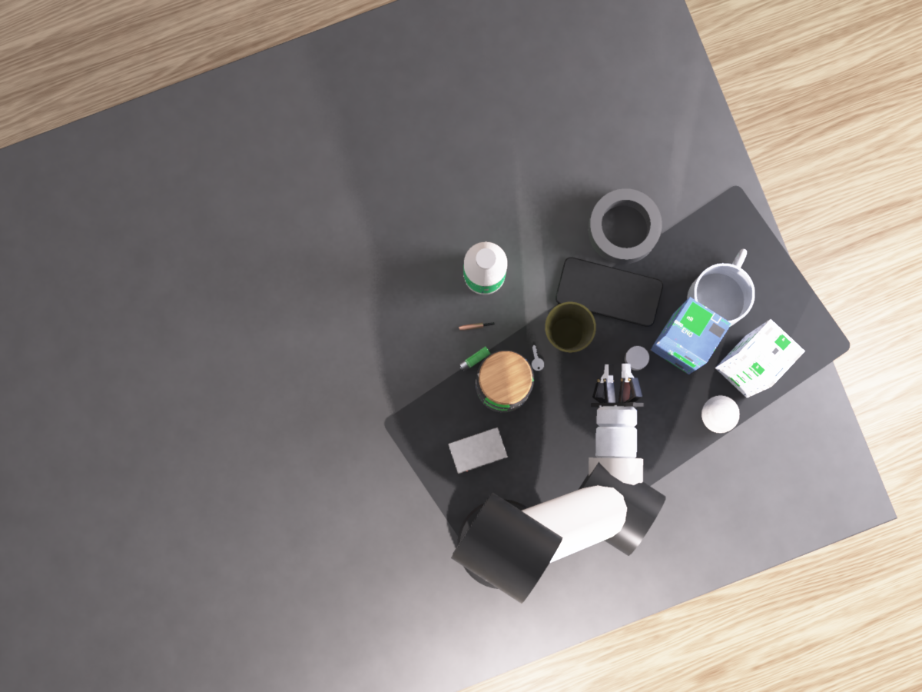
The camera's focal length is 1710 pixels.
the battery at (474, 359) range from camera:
2.65 metres.
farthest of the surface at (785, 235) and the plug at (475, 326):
The surface at (785, 235).
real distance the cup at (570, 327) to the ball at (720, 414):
0.27 metres.
